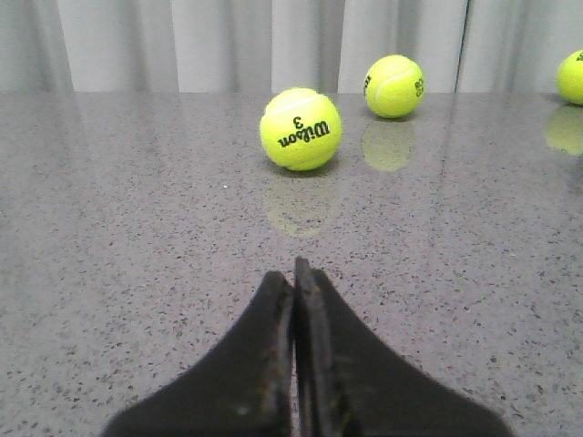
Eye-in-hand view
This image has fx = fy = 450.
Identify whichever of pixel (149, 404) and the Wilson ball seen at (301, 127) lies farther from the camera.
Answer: the Wilson ball seen at (301, 127)
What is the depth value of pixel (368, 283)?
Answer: around 24.6 cm
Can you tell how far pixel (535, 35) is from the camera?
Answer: around 61.8 cm
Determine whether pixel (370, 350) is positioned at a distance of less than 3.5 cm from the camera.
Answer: no
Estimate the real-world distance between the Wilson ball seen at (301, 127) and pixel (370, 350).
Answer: around 29.0 cm
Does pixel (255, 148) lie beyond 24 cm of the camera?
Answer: yes
